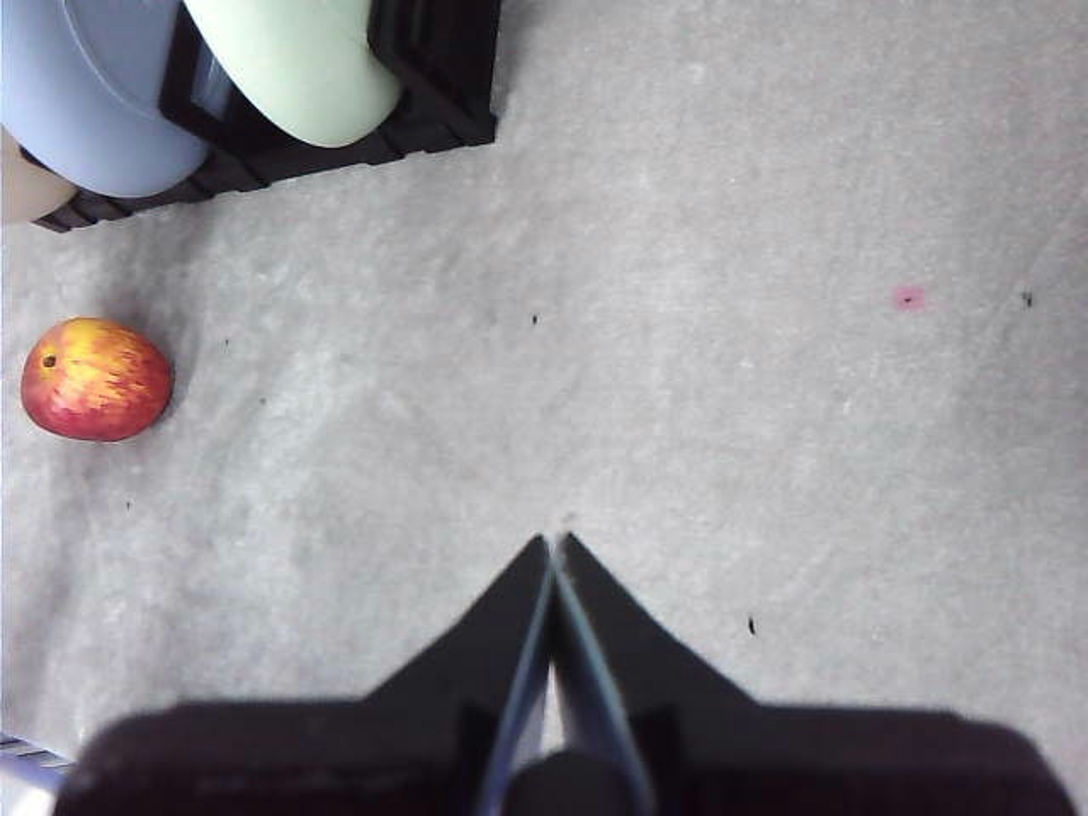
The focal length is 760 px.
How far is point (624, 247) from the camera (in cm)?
34.2
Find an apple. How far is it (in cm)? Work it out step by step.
Position in the image: (96, 378)
Edges: (78, 437), (116, 324)
Size in the image = √((116 - 78)² + (437 - 324)²) = 119 px
True size ≈ 6.8 cm
Distance from the camera = focal length × true size / size in the image = 760 × 6.8 / 119 = 43.4 cm
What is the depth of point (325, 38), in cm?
30.0
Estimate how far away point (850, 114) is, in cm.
30.3
